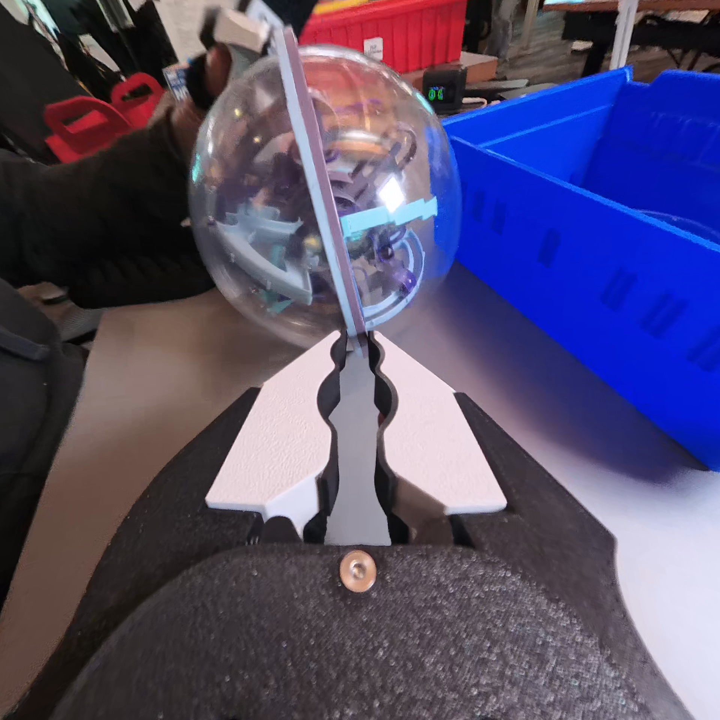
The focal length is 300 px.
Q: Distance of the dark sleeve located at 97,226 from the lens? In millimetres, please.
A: Approximately 306 mm
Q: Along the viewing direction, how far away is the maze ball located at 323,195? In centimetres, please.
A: Approximately 11 cm
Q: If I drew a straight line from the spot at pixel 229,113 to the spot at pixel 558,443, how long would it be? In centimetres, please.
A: Approximately 23 cm
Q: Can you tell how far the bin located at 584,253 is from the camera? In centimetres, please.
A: Approximately 16 cm
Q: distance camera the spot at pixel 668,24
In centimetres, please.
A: Approximately 123 cm
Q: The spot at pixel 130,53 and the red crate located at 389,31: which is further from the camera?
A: The spot at pixel 130,53
